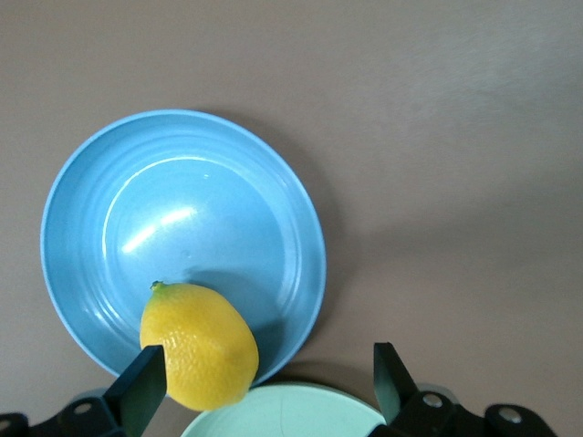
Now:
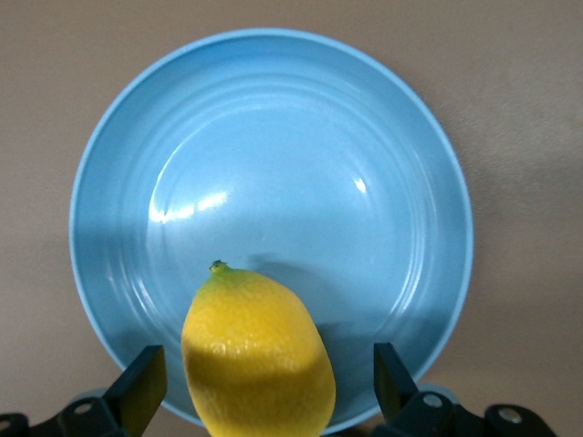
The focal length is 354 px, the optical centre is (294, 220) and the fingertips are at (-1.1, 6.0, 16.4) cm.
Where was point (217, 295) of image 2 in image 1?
[155, 306]
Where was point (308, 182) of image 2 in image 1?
[212, 210]
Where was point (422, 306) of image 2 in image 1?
[301, 288]
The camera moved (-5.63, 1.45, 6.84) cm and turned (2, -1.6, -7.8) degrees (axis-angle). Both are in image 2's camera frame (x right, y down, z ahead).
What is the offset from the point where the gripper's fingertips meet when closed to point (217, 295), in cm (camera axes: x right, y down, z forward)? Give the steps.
In image 1: (155, 306)
Lens distortion: small
With the camera's turn undone = (155, 306) rotated by (-2, 1.6, 7.8) degrees = (154, 299)
Parallax in x = 154 - 217 = -63 px
Pixels from centre = 154 - 294 = -140 px
Depth = (focal length * move right - pixels from centre * move ahead) / parallax = (354 * (-5.63) - (-140) * 6.84) / (-63) = (-1993.02 - (-957.6)) / (-63) = -1035.42 / (-63) = 16.4 cm
Right of the camera = (x - centre x) * depth / focal length = (217 - 294) * 16.4 / 354 = -3.6 cm
Down from the camera = (y - centre y) * depth / focal length = (295 - 220) * 16.4 / 354 = 3.5 cm
From the fingertips = (right, down, depth) - fingertips = (-3.6, 3.5, 16.4) - (-1.1, 6.0, 16.4) = (-2.5, -2.5, 0.0) cm
Between the fingers? no
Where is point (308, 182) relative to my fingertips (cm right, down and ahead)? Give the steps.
In image 1: (212, 210)
Lens distortion: small
With the camera's turn undone = (212, 210) rotated by (-2, 1.6, 7.8) degrees = (224, 212)
Parallax in x = 224 - 308 = -84 px
Pixels from centre = 224 - 294 = -70 px
Depth = (focal length * move right - pixels from centre * move ahead) / parallax = (354 * (-5.63) - (-70) * 6.84) / (-84) = (-1993.02 - (-478.8)) / (-84) = -1514.22 / (-84) = 18.0 cm
Right of the camera = (x - centre x) * depth / focal length = (308 - 294) * 18.0 / 354 = 0.7 cm
Down from the camera = (y - centre y) * depth / focal length = (182 - 220) * 18.0 / 354 = -1.9 cm
From the fingertips = (right, down, depth) - fingertips = (0.7, -1.9, 18.0) - (-1.1, 6.0, 16.4) = (1.8, -7.9, 1.6) cm
Between the fingers? no
